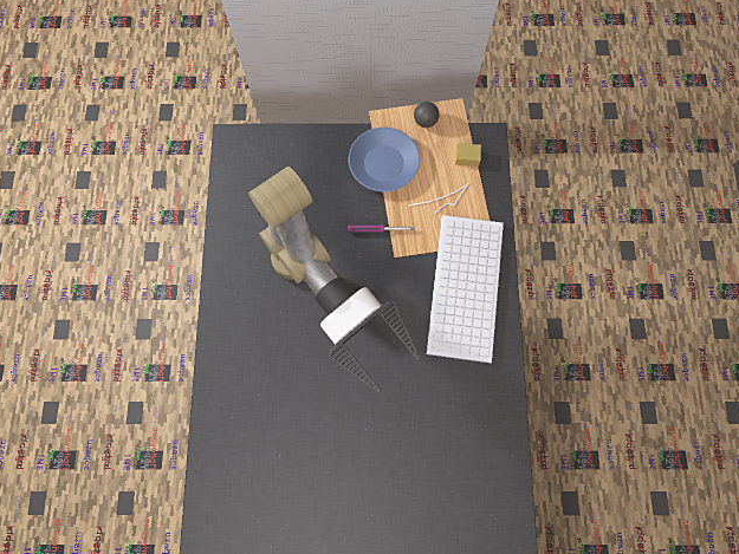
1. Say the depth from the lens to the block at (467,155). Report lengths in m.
1.4 metres.
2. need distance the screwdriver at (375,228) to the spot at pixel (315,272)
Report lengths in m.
It comes to 0.3 metres.
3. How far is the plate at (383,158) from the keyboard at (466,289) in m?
~0.3 metres
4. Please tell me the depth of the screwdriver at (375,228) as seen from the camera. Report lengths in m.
Roughly 1.3 metres from the viewpoint.
